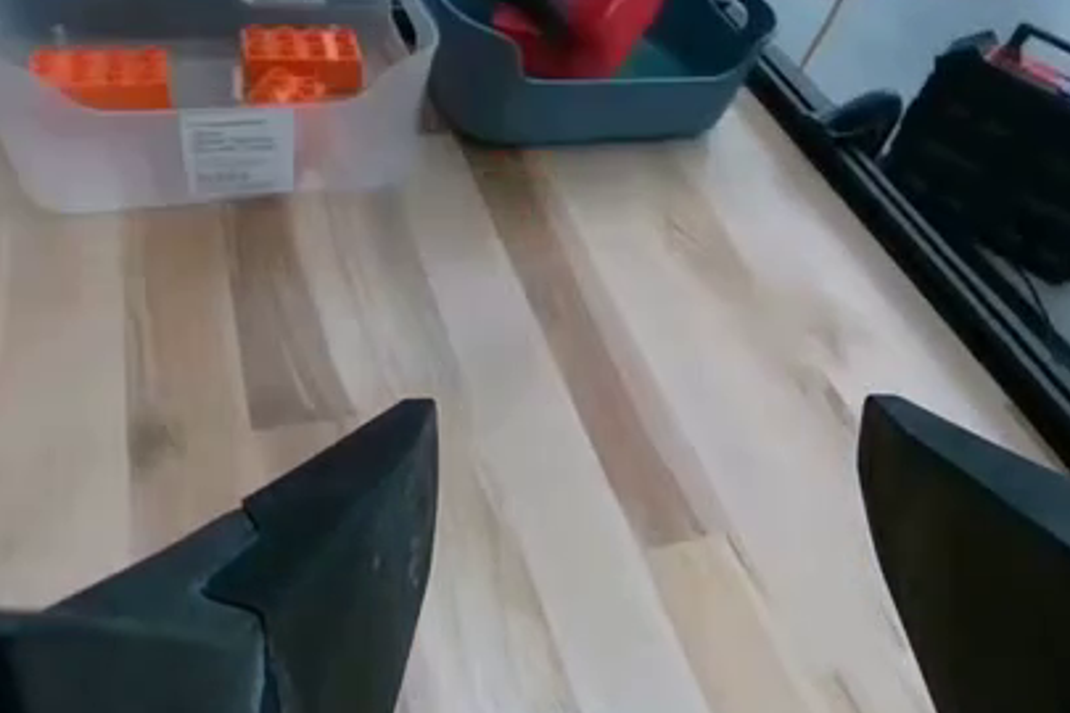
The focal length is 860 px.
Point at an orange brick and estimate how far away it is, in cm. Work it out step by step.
Location: (315, 51)
Edges: (244, 62), (360, 62)
Apparent size = 360 - 244 = 116 px
Actual size ≈ 6.1 cm
Distance = focal length · actual size / apparent size = 860 · 6.1 / 116 = 45.2 cm
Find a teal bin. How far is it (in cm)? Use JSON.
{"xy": [672, 88], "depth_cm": 49.3}
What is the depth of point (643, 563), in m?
0.326
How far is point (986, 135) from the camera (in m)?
1.868
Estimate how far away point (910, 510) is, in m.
0.091
